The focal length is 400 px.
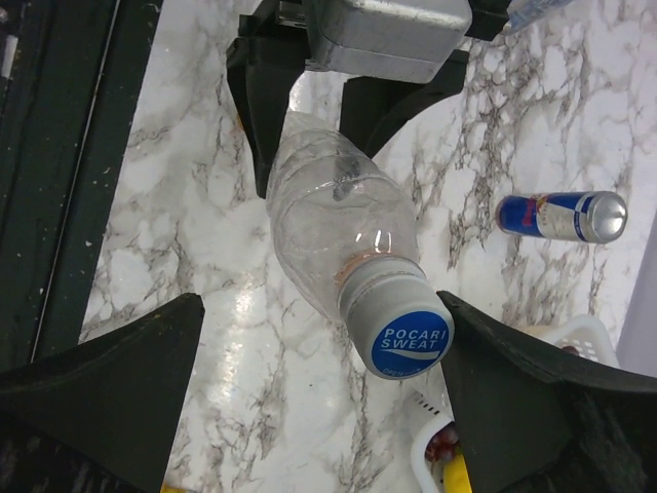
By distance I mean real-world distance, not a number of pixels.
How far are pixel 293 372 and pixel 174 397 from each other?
0.34m

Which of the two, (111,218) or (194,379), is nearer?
(111,218)

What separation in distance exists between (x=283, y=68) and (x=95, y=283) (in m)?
0.32

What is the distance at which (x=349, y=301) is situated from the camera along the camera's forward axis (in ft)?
0.41

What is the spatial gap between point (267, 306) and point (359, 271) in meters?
0.32

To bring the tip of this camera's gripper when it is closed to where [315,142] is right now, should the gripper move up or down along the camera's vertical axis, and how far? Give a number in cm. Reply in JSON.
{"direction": "up", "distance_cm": 7.3}

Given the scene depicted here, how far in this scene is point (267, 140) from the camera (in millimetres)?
211

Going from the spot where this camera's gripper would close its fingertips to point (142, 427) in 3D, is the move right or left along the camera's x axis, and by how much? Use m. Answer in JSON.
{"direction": "left", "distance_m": 0.042}

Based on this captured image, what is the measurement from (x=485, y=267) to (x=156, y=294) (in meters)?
0.39

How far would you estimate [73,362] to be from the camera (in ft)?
0.28

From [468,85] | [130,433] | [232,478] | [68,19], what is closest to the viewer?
[130,433]

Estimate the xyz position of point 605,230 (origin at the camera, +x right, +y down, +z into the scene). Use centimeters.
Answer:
(26.4, -1.7, 38.5)

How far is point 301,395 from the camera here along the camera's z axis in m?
0.46

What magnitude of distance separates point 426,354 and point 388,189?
0.07m

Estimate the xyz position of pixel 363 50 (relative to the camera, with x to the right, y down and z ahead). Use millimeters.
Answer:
(9, -55, 111)

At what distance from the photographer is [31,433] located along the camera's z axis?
0.07m

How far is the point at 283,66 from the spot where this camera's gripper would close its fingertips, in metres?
0.09

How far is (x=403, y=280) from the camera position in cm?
11.9

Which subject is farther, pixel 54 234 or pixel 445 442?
pixel 445 442

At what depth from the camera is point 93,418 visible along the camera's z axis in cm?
8.2

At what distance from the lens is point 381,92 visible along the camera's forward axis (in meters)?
0.21

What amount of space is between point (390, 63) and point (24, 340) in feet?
1.37

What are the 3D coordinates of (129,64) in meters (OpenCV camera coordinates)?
(-0.188, -0.172, 0.372)

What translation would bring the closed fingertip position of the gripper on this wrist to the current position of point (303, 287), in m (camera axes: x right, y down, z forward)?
(-0.005, -0.004, 0.012)

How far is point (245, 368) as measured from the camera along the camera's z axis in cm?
43.2

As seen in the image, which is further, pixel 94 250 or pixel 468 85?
pixel 468 85

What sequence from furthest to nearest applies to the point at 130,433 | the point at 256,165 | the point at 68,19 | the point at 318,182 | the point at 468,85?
the point at 468,85
the point at 68,19
the point at 256,165
the point at 318,182
the point at 130,433
